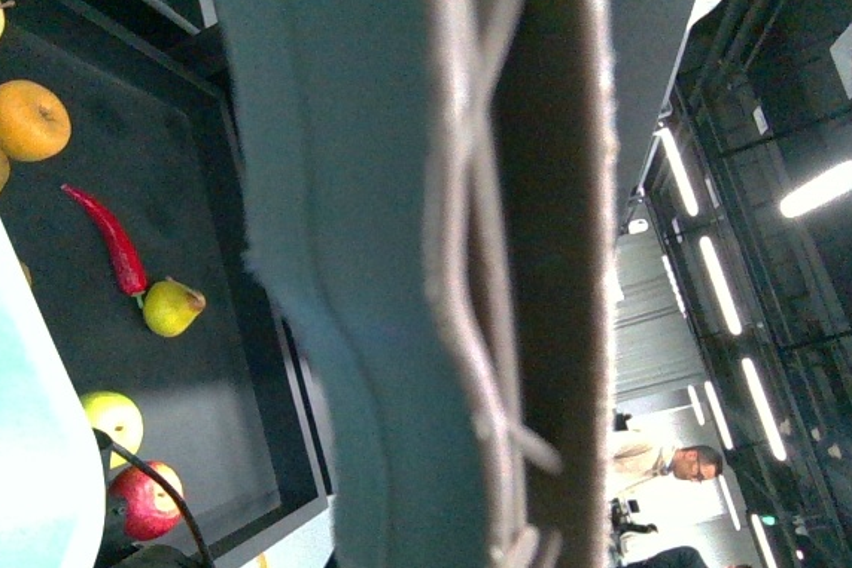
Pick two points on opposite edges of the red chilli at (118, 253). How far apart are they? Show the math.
True size ≈ 13.6 cm
Edges: (82, 189), (141, 292)
Size in pixels = sqrt((141 - 82)^2 + (292 - 189)^2) = 119 px
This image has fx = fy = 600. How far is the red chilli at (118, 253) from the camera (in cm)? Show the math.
Distance = focal length * true size / size in pixels = 600 * 13.6 / 119 = 68.6 cm
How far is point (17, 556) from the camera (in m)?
0.20
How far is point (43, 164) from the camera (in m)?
0.66
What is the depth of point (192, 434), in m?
0.76
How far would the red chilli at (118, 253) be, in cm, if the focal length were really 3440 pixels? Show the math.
Distance = focal length * true size / size in pixels = 3440 * 13.6 / 119 = 393.1 cm
